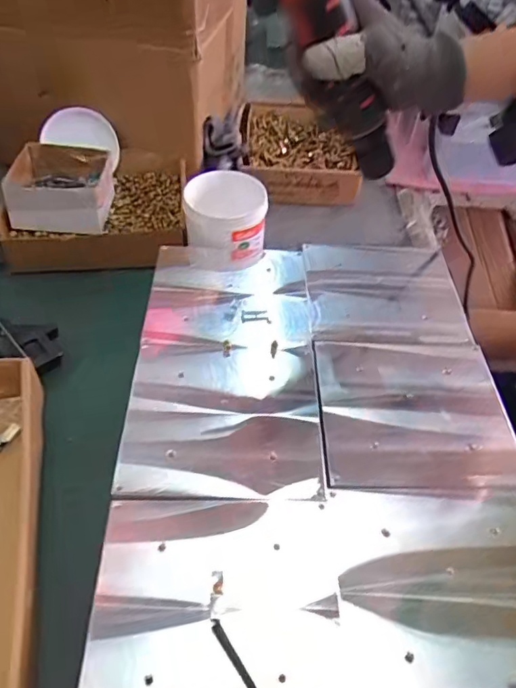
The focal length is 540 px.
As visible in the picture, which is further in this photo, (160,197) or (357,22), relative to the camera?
(160,197)

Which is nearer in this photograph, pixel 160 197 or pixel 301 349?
pixel 301 349

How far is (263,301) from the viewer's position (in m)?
0.537

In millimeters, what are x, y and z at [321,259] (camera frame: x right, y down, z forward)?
(69, -92, 583)

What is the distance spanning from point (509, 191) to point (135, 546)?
765 mm

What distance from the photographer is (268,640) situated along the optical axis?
0.338 m

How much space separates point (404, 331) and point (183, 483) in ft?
0.872

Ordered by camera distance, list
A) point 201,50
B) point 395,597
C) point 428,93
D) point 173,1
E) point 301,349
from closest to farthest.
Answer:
point 395,597
point 428,93
point 301,349
point 201,50
point 173,1

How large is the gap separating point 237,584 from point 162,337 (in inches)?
9.29

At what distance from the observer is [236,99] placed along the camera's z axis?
875mm

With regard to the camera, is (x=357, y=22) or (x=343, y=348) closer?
(x=357, y=22)

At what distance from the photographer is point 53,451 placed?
0.477m

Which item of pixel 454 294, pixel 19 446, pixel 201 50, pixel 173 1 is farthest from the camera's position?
pixel 173 1

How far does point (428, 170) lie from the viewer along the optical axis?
830 mm

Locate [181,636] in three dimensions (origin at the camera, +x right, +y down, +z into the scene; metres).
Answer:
(-0.053, 0.204, 0.375)

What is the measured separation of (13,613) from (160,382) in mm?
201

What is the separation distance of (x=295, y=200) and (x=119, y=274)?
26.3 cm

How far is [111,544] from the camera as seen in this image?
0.376 metres

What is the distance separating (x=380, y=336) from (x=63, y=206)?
380 millimetres

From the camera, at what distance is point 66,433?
0.493m

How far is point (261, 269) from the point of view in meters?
0.574

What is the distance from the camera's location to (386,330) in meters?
0.527

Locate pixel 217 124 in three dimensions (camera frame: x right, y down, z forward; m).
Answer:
(-0.056, -0.300, 0.735)
